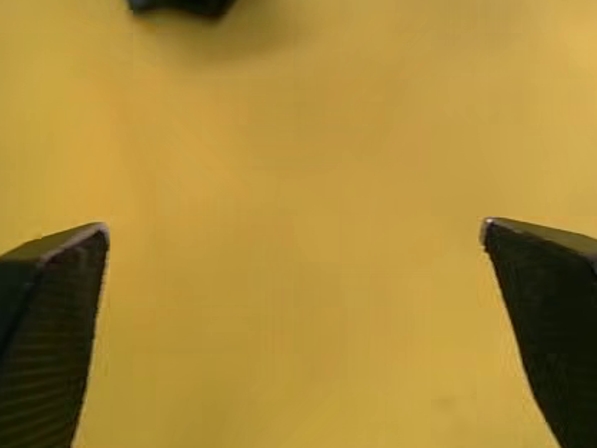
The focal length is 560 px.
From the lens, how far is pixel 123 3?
0.174 m

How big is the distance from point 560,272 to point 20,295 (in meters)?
0.072

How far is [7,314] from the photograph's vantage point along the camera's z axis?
0.063 m

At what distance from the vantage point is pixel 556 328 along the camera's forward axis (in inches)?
3.31

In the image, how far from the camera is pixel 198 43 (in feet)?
0.581

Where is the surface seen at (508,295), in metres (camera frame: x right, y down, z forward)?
(0.036, 0.012, 0.100)

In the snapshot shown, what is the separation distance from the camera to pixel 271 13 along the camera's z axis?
0.182 metres

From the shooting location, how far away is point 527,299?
0.304 feet

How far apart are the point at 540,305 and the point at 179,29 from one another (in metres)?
0.138

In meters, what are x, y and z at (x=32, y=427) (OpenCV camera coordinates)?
(-0.032, 0.024, 0.066)

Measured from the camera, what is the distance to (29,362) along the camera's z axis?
0.065m

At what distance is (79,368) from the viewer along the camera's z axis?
0.272 feet

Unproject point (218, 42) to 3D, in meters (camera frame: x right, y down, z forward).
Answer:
(-0.026, -0.059, 0.178)

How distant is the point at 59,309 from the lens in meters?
0.076
